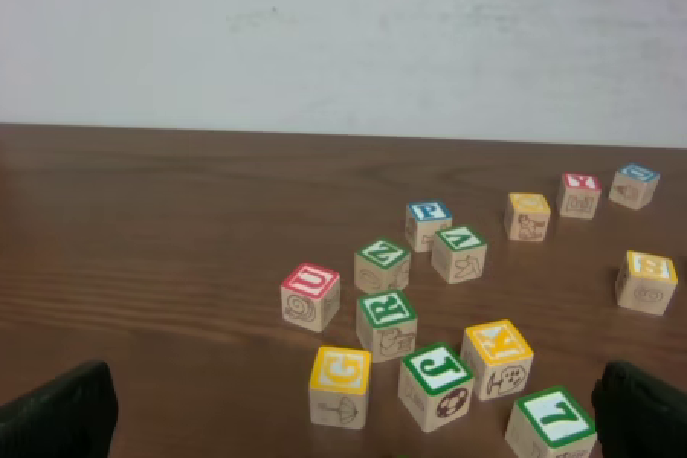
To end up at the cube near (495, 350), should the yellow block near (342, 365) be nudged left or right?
right

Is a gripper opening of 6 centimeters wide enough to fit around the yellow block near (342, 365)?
yes

